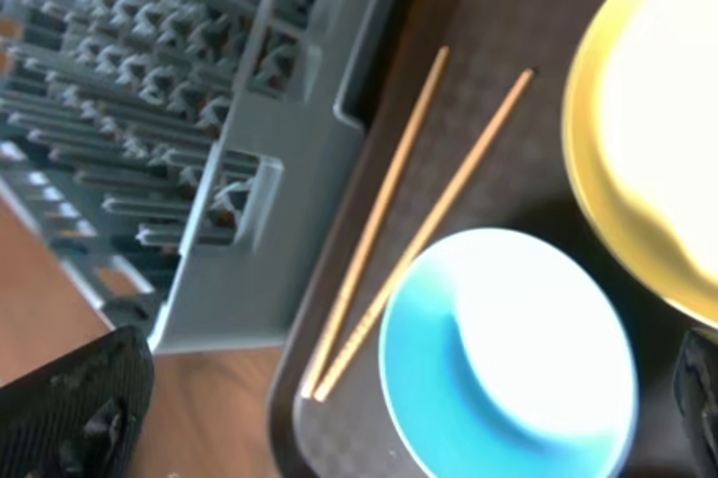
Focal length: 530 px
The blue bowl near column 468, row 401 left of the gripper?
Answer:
No
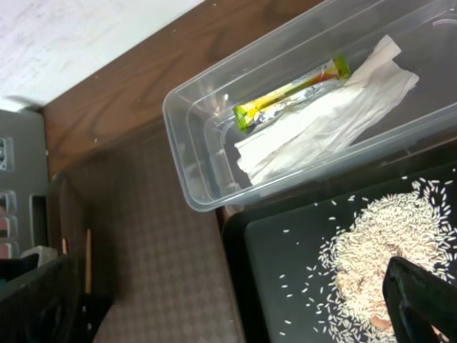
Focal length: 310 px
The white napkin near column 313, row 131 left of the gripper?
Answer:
No
